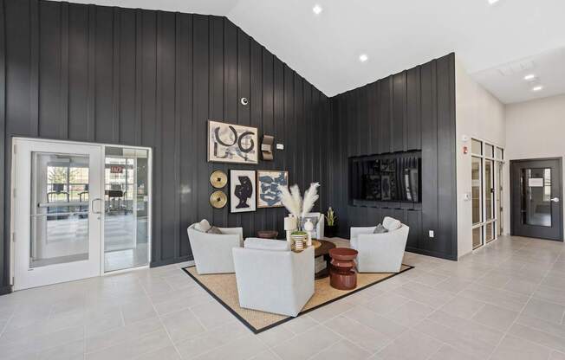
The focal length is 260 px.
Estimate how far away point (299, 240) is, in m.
3.390
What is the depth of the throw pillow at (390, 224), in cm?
429.3
